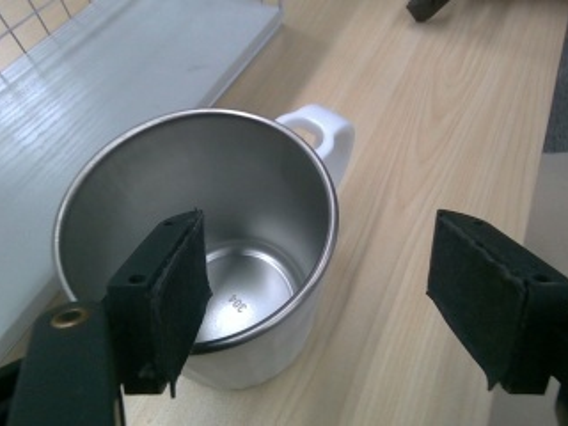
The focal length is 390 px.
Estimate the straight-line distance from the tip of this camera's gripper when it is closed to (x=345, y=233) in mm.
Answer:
119

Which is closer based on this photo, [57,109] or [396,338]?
[396,338]

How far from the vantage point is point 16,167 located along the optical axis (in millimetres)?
235

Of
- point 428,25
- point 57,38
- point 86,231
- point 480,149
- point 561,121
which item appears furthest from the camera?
point 561,121

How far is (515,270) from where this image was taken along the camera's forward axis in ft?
0.236

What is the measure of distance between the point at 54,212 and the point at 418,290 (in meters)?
0.209

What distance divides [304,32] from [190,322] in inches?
11.98

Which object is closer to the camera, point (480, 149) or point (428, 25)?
point (480, 149)

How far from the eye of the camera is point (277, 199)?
0.170 meters

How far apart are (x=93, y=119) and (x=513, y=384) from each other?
0.269 metres

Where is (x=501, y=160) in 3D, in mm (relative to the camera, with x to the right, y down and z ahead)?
(145, -35, 256)

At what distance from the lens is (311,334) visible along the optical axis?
19.8 cm

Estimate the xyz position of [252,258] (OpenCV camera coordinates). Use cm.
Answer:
(-1.7, 2.5, 21.0)

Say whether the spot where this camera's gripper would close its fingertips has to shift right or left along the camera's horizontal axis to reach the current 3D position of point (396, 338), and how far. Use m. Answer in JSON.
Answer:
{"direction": "right", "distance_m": 0.049}

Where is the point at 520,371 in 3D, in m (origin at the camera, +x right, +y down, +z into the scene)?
(0.044, 0.030, 0.072)

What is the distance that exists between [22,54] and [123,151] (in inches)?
9.43

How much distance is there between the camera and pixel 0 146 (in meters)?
0.244

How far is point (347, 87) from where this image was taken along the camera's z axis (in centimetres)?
29.5

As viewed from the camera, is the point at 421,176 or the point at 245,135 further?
the point at 421,176

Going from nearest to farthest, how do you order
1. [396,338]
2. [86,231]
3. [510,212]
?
[86,231] < [396,338] < [510,212]

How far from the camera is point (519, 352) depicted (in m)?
0.070

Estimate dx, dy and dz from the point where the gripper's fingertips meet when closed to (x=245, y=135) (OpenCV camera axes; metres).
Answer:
(-0.023, -0.037, 0.035)

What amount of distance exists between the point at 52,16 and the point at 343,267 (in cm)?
32.9

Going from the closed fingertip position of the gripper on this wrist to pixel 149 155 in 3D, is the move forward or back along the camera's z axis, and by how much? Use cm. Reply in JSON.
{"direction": "forward", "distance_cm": 3.6}

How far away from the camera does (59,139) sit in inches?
9.76

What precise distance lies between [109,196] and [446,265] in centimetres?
11.7

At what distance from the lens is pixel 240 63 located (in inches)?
11.72
